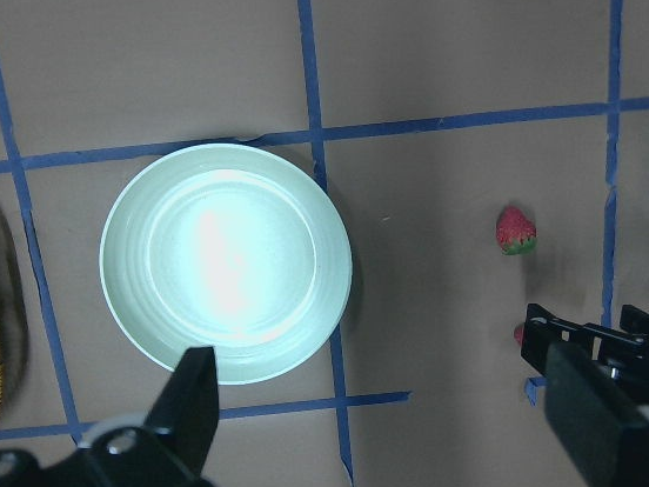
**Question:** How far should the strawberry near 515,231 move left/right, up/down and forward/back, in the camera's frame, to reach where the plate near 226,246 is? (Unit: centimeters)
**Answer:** left: 23.4, then down: 1.3, then forward: 1.1

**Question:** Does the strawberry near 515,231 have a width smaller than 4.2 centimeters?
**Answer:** yep

